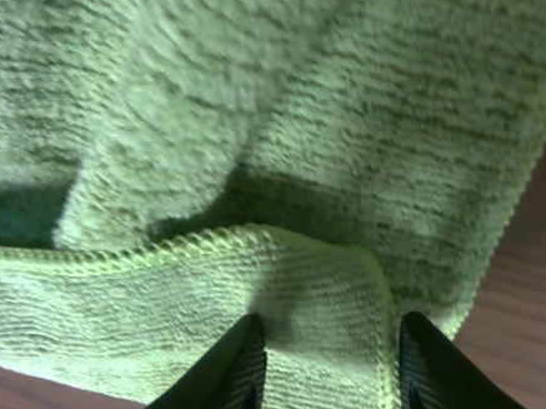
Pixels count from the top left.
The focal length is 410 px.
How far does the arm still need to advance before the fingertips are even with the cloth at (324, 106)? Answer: 1.0 centimetres along the approach axis.
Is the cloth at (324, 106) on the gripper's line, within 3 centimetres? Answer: no
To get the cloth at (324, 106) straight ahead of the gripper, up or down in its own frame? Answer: Move the gripper up.
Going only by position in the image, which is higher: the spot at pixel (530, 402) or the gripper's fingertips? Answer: In the image, the gripper's fingertips appear higher than the spot at pixel (530, 402).
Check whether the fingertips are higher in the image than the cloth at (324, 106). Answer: No.
